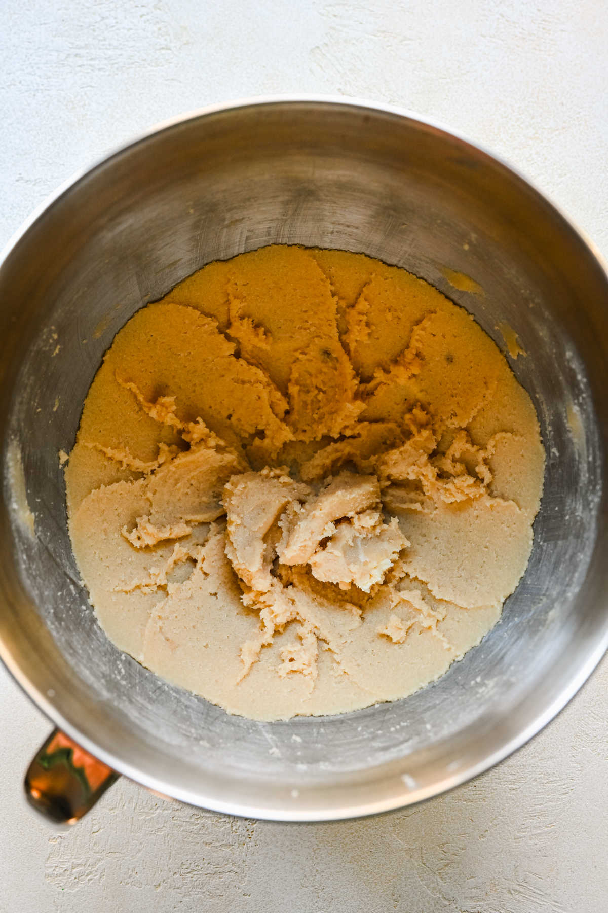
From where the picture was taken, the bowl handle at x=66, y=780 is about 26.1 cm away.
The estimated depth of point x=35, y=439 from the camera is 30.0 cm.
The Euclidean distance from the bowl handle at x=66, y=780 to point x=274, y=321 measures 19.4 cm.
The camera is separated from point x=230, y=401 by 34.5 cm.
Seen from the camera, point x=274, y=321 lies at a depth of 33.3 cm.
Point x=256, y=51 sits 35.3 cm from the camera.
